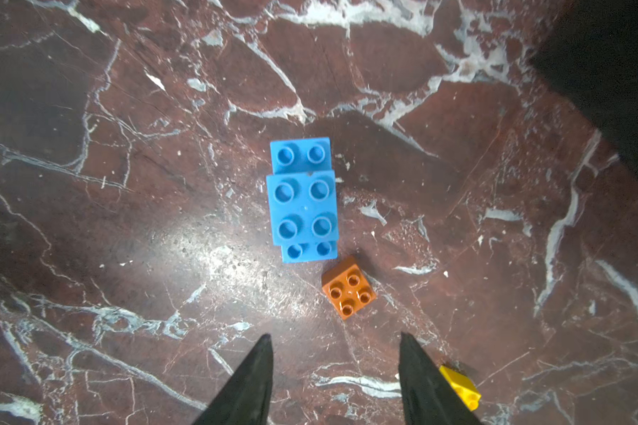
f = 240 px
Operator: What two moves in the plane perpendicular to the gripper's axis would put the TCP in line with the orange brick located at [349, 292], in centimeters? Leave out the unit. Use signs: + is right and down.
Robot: 1.0, 4.8
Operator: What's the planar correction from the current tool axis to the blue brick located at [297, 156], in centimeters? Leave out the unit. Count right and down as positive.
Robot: -2.1, -5.5
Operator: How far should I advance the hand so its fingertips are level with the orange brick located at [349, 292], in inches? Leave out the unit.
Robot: 3.0
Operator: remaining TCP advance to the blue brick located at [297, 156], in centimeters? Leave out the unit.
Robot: 6.2
